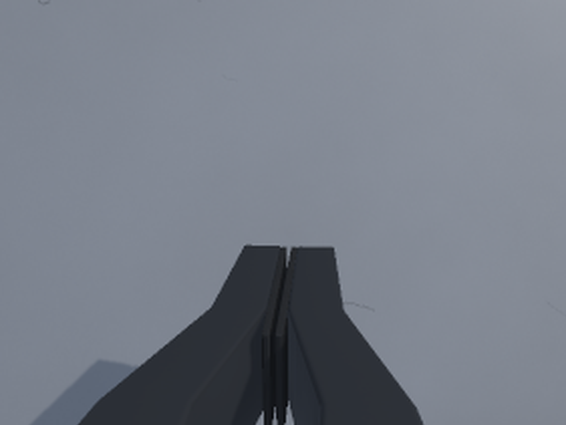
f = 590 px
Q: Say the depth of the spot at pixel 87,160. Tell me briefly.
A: Estimated at 15.1 centimeters.
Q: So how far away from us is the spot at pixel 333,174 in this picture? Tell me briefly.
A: Roughly 15.4 centimeters.
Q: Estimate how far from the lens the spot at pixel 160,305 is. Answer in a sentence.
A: It's 15.4 centimeters away.
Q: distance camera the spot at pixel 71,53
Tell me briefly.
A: Around 15.0 centimeters.
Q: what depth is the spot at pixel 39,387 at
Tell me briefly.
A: About 15.4 centimeters.
